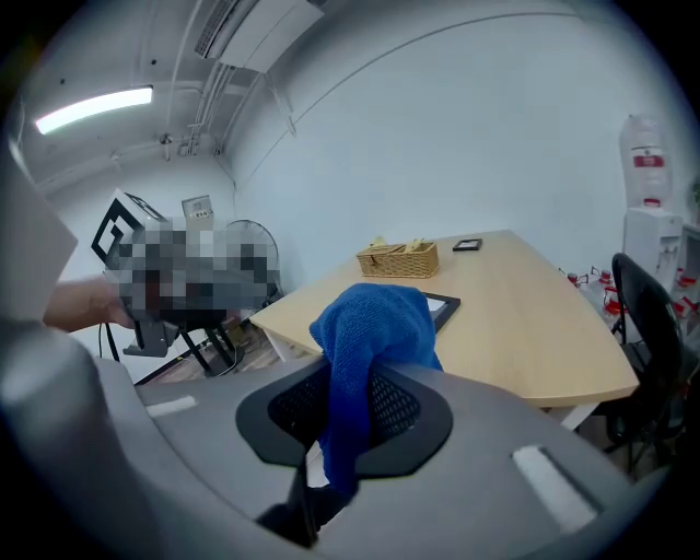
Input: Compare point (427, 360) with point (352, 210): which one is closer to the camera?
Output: point (427, 360)
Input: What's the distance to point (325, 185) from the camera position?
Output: 1305 mm
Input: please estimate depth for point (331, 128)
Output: 1047 mm
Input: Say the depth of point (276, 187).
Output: 1676 mm
